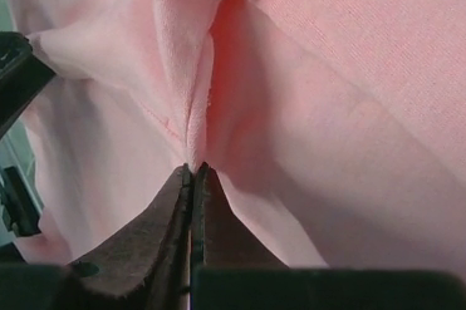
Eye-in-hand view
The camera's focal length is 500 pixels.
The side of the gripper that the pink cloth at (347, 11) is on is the right.
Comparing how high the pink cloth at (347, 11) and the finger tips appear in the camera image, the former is higher.
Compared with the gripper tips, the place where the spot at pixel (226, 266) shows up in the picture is lower.
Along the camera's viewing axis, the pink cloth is 11.0 centimeters out.
